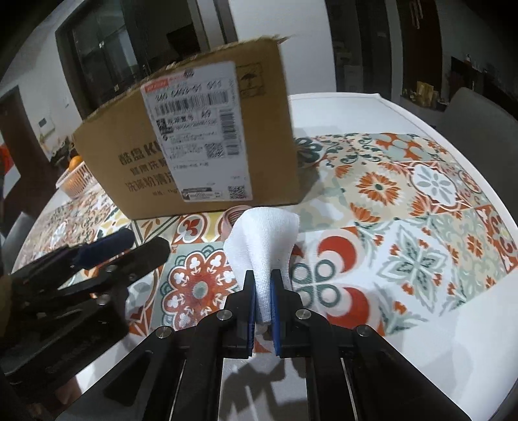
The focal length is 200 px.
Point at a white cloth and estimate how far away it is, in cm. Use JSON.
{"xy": [259, 243], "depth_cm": 11.9}
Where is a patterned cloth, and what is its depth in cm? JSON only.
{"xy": [400, 239], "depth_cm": 14.4}
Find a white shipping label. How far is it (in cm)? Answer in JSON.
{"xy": [193, 107], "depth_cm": 11.9}
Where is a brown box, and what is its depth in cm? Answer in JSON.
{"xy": [119, 129], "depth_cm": 12.7}
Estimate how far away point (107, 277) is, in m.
0.072
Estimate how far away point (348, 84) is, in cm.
241.4
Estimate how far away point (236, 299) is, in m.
0.088
